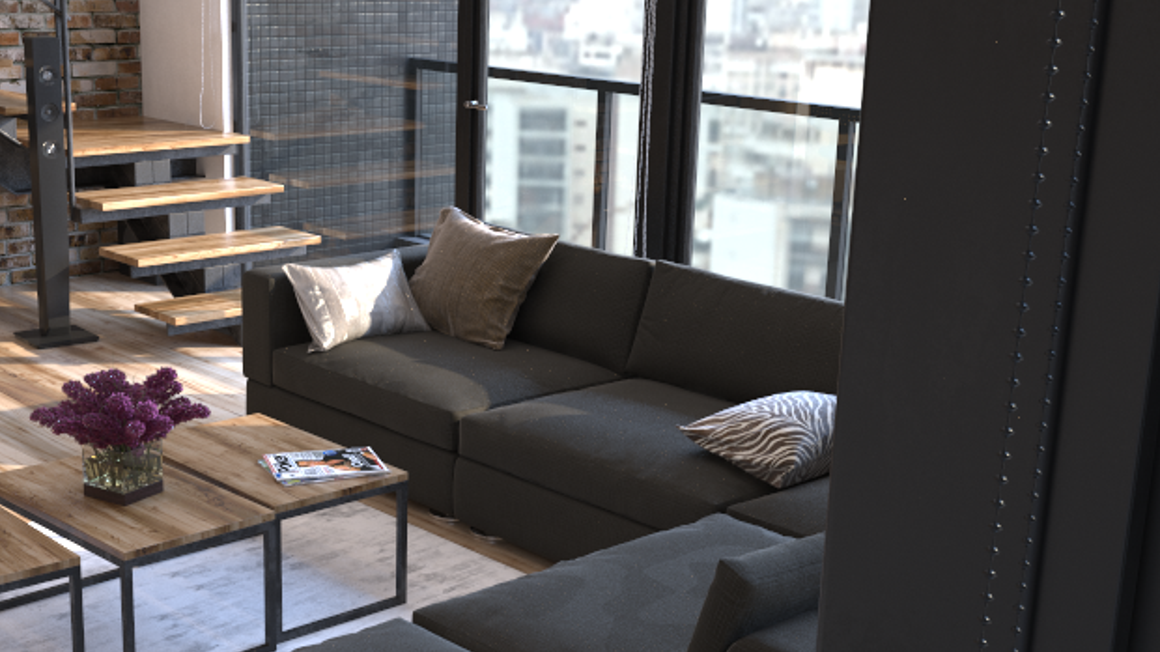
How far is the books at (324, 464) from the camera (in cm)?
411.2
